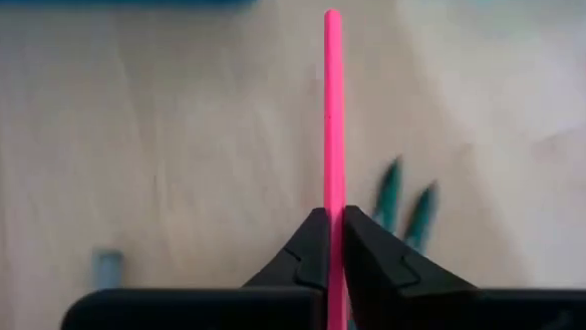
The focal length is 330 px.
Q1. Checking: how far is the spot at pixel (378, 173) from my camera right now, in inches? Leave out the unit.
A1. 5.7

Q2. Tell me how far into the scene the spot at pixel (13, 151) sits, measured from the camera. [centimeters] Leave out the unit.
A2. 11.8

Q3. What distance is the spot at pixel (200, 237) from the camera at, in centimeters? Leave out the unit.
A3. 12.1

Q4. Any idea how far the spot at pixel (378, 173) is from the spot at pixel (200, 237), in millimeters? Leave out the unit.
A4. 80

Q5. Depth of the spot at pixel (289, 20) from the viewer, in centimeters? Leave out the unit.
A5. 16.4

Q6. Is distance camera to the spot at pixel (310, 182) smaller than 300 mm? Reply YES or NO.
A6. YES

